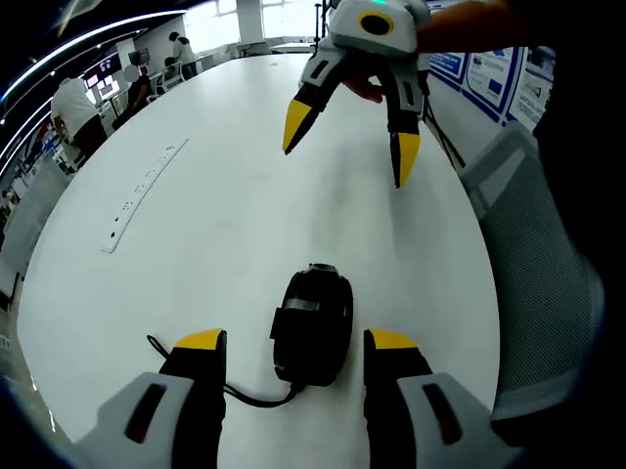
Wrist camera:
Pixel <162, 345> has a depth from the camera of 158 mm.
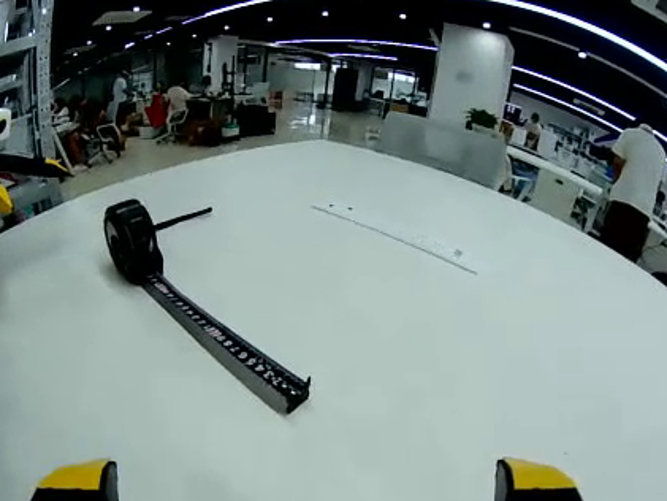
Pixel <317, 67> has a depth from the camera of 5967 mm.
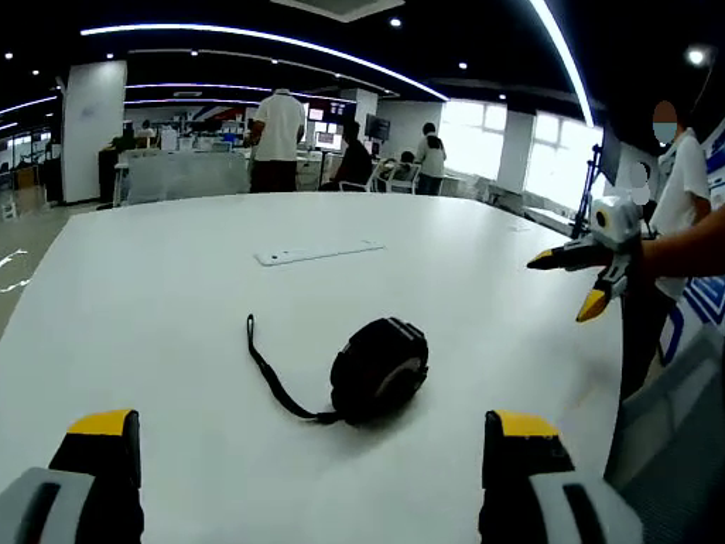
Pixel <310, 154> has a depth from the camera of 4019 mm.
